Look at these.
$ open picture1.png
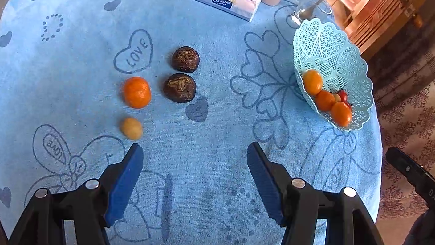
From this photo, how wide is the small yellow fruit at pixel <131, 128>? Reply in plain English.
My estimate is 0.029 m.
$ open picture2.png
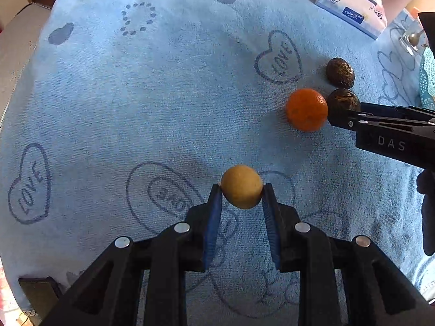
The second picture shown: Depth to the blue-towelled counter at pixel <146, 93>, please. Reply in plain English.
The depth is 0.175 m.
